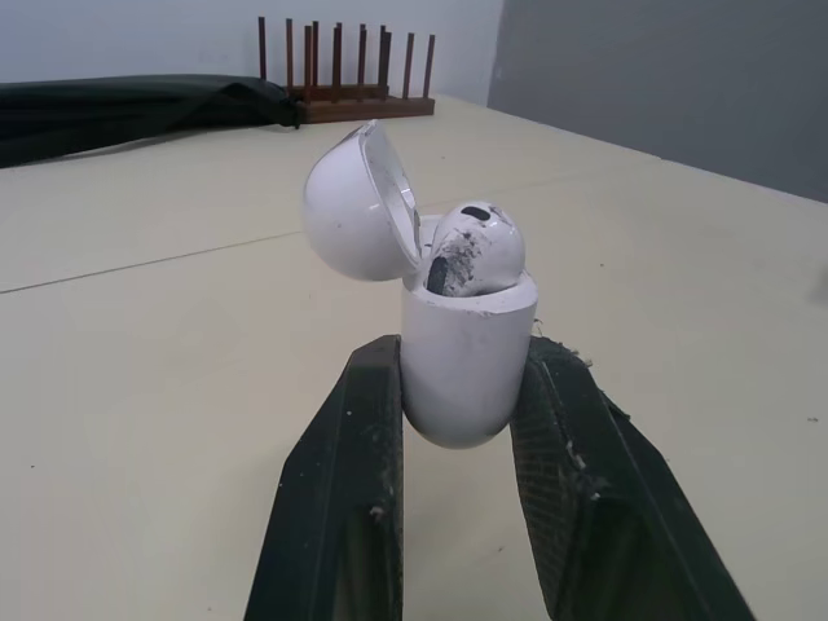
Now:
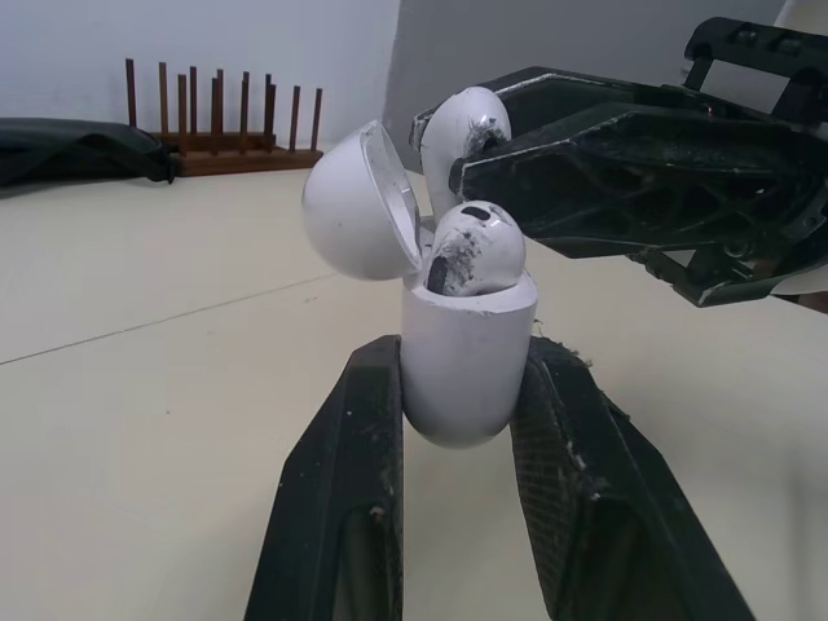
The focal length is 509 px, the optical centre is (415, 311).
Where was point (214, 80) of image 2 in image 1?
[335, 33]
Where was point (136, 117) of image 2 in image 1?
[266, 70]
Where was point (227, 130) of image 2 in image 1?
[344, 81]
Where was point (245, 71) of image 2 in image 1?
[361, 24]
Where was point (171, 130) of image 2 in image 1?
[295, 83]
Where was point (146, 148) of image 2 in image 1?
[277, 97]
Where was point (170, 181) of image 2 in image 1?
[296, 127]
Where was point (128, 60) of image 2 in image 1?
[260, 18]
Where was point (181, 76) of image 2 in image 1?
[307, 29]
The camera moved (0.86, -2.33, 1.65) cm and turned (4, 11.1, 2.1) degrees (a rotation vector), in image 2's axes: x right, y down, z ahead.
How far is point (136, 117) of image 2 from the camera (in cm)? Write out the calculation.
Same point in image 1: (266, 70)
Lens distortion: small
Corrected for the turn = (266, 70) rotated by (-4, -11.1, -2.1) degrees = (149, 103)
Shift in y = 103 - 117 = -14 px
Pixels from centre = 103 - 311 = -208 px
Depth = (focal length * move down - pixels from centre * move ahead) / shift = (509 * (-2.33) - (-208) * 1.65) / (-14) = (-1185.97 - (-343.2)) / (-14) = -842.77 / (-14) = 60.2 cm
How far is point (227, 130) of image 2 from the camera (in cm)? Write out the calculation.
Same point in image 1: (344, 81)
Lens distortion: small
Corrected for the turn = (344, 81) rotated by (-4, -11.1, -2.1) degrees = (235, 117)
Shift in y = 117 - 130 = -13 px
Pixels from centre = 117 - 311 = -194 px
Depth = (focal length * move down - pixels from centre * move ahead) / shift = (509 * (-2.33) - (-194) * 1.65) / (-13) = (-1185.97 - (-320.1)) / (-13) = -865.87 / (-13) = 66.6 cm
